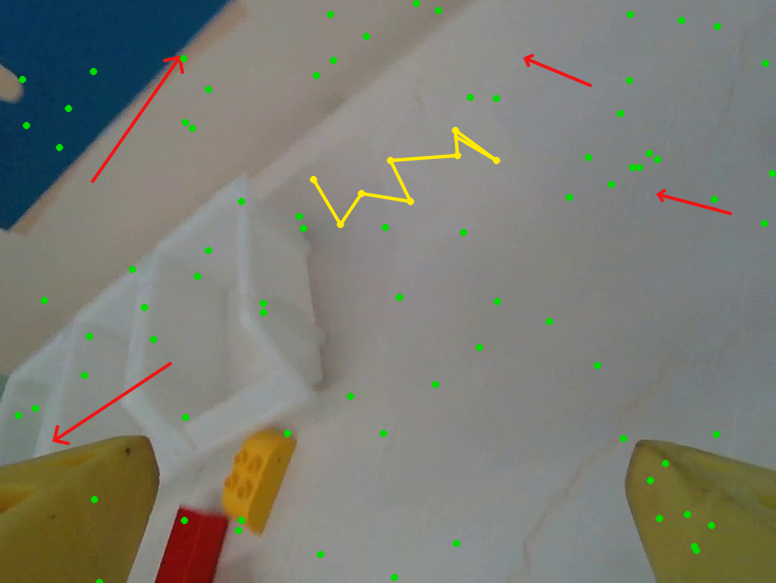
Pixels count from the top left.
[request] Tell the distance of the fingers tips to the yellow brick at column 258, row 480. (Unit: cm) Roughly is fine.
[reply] About 24 cm.
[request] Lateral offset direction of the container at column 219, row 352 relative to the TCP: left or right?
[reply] Left.
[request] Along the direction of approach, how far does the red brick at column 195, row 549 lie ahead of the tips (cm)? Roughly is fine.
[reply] About 13 cm.
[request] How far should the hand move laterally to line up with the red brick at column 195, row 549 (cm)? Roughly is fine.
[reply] 13 cm to the left.
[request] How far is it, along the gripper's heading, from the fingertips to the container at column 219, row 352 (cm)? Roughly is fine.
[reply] About 26 cm.
